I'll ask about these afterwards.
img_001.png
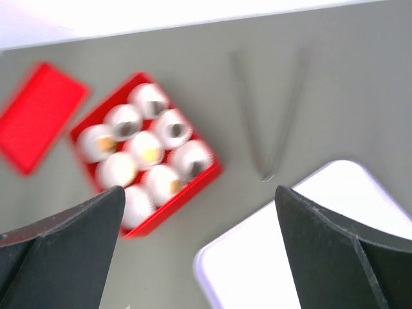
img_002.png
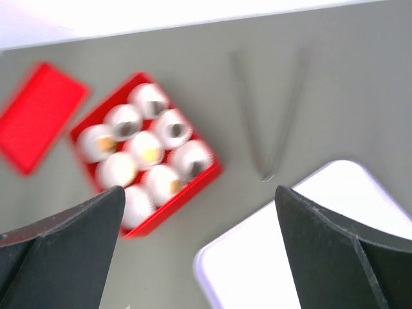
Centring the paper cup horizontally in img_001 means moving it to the right.
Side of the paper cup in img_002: left.
